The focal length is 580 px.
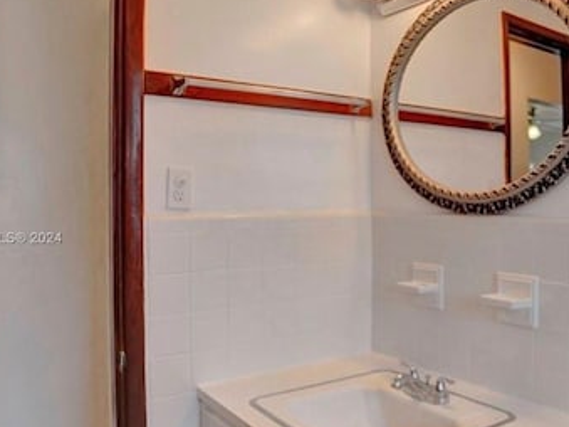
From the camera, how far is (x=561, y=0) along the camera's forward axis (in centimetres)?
125

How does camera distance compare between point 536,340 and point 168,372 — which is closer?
point 536,340

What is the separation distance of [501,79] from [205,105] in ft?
2.51

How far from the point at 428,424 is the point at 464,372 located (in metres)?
0.22

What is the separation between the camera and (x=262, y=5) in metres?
1.69

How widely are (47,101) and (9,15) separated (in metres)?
0.30

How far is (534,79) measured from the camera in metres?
1.32

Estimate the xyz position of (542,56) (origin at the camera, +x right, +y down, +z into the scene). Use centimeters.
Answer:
(60, -37, 130)

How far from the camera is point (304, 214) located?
174cm

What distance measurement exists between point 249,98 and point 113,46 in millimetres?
349

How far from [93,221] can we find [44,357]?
532 mm

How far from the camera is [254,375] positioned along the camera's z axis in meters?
1.66

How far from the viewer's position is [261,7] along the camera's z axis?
1.69 m

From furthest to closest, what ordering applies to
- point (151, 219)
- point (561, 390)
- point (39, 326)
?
1. point (39, 326)
2. point (151, 219)
3. point (561, 390)

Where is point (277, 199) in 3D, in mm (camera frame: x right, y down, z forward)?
(-12, -40, 1707)

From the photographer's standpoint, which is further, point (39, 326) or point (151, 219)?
point (39, 326)

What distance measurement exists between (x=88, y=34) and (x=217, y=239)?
1183 mm

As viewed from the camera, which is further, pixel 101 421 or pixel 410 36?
pixel 101 421

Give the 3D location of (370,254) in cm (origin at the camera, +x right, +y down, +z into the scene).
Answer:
(28, 13, 184)

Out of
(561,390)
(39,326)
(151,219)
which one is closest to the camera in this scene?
(561,390)

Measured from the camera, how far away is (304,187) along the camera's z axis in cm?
175

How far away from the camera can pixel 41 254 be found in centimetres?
231

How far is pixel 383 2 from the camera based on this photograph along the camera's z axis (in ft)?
5.86
